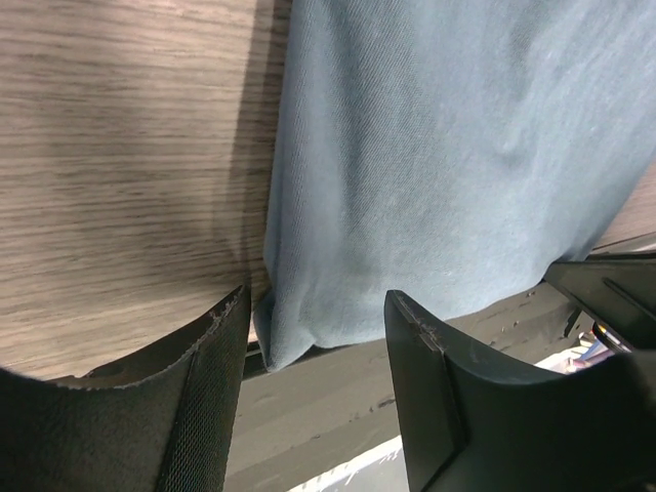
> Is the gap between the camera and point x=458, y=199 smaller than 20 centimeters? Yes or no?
Yes.
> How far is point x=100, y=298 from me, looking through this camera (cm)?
Approx. 12.1 centimeters.
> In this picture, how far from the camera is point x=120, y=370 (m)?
Approx. 0.076 meters.
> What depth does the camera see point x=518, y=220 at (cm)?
Approx. 21.0 centimeters.
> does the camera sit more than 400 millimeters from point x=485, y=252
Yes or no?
No.
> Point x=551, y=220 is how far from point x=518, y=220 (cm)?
Approx. 4.5 centimeters.
